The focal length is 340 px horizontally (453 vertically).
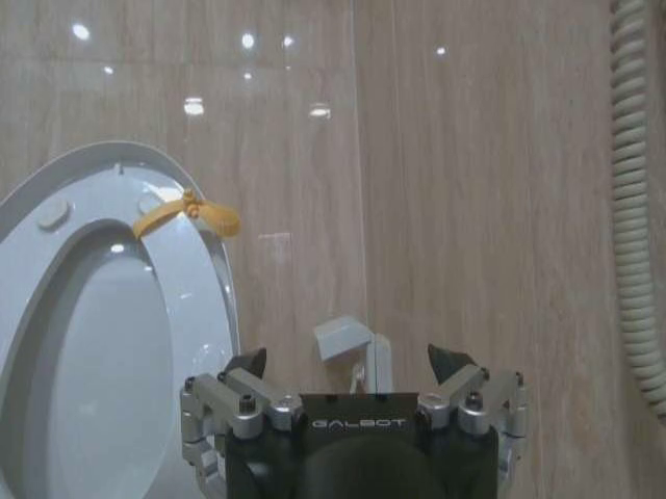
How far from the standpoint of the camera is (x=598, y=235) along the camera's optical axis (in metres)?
0.24

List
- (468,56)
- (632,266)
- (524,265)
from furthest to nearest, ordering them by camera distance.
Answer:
(468,56) > (524,265) > (632,266)

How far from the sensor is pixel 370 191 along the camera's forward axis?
744 millimetres

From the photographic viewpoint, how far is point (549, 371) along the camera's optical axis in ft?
0.94

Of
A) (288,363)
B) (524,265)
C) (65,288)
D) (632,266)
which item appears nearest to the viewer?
(632,266)

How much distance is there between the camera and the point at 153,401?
489 millimetres

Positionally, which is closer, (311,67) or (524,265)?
(524,265)

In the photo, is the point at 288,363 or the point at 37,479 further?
the point at 288,363

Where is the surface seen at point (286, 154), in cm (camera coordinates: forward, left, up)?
(79.6, 11.5, 17.6)

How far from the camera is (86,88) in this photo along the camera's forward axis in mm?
732

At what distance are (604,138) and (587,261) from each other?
0.07m

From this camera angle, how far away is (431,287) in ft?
1.63

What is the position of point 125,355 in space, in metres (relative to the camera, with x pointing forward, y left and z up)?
(0.494, 0.309, -0.112)

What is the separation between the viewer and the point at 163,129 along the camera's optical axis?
75.5 cm

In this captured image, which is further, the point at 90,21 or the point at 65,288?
the point at 90,21

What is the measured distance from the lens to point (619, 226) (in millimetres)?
228

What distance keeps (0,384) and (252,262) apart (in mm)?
422

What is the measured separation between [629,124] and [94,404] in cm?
63.5

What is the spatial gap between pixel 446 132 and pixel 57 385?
1.958 ft

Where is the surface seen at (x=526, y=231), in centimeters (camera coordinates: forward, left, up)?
(31.2, -17.7, 1.6)

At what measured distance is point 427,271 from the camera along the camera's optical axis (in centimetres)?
50.7

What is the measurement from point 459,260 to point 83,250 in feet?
1.73

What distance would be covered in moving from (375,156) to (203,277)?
40.5 centimetres
